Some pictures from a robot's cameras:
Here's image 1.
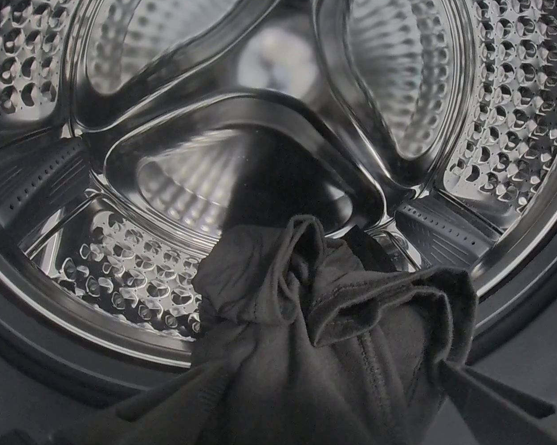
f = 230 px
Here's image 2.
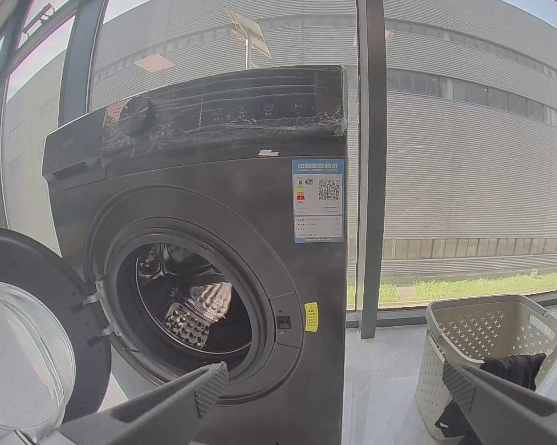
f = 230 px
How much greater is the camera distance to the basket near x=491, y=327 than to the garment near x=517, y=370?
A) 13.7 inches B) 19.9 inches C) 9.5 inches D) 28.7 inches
C)
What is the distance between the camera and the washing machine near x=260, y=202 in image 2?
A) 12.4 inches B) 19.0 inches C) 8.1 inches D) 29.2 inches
A)
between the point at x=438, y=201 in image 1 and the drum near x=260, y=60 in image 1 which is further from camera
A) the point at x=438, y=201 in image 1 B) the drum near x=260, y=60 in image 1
A)
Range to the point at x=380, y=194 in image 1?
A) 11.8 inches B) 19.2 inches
A)
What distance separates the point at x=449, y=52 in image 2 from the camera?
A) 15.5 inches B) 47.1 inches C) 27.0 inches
C)
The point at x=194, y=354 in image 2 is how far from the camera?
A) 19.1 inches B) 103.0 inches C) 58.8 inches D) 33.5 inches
A)
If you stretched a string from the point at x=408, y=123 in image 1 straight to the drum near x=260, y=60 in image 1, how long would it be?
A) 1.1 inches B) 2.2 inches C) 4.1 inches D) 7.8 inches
D)
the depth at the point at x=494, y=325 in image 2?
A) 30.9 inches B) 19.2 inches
B)
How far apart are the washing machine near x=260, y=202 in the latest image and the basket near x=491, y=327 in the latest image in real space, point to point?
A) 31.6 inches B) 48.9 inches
A)
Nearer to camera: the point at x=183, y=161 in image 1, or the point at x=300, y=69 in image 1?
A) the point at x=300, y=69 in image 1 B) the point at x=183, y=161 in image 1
A)
